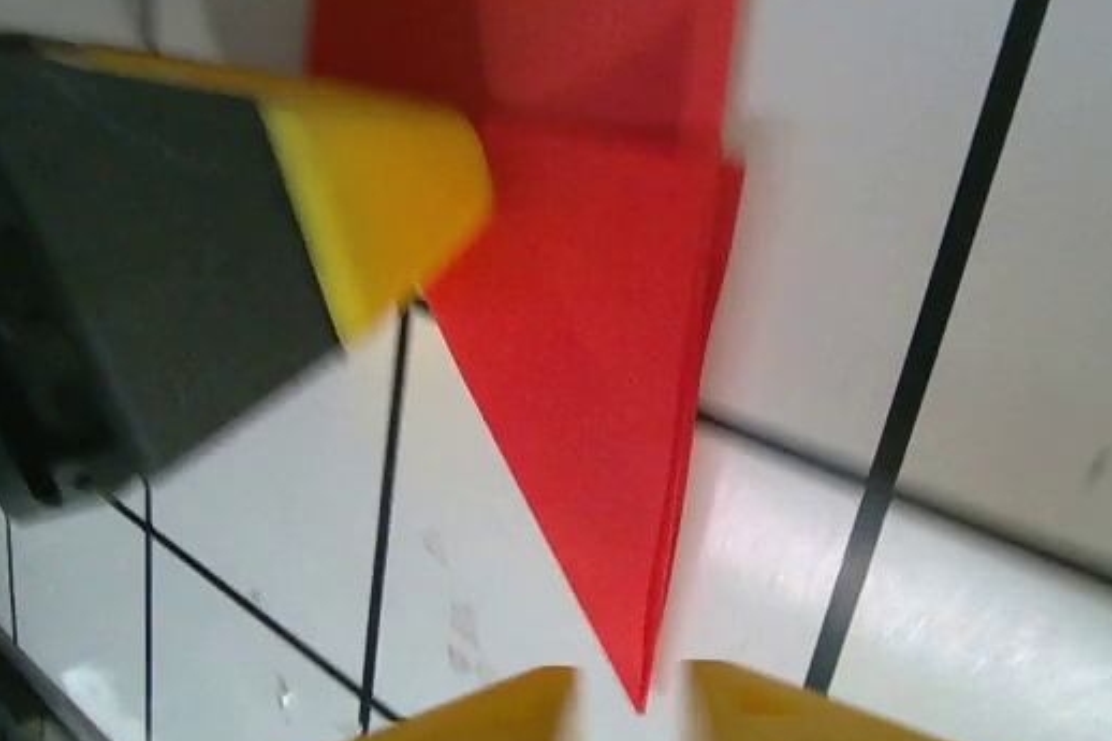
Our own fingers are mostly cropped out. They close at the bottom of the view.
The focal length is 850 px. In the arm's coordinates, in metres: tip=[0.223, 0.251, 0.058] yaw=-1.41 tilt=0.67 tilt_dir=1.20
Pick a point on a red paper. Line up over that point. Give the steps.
Red paper: pixel (576, 310)
Going straight down, the gripper lands at: (804, 576)
Gap right in the image ≈ -0.040 m
Gap up in the image ≈ 0.042 m
Image right, in the arm's axes = (cos(yaw), sin(yaw)) = (cos(-1.41), sin(-1.41)) = (0.160, -0.987)
Image up, in the arm's axes = (-sin(yaw), cos(yaw)) = (0.987, 0.160)
Move = gap right · image right + gap up · image up = -0.040 · (0.160, -0.987) + 0.042 · (0.987, 0.160) = (0.035, 0.046) m
Goal = tip + move = (0.223, 0.251) + (0.035, 0.046) = (0.258, 0.297) m
Length of the move = √(0.035² + 0.046²) = 0.058 m
Lined up already (within 0.02 m)? 0.058 ≥ 0.02, so no
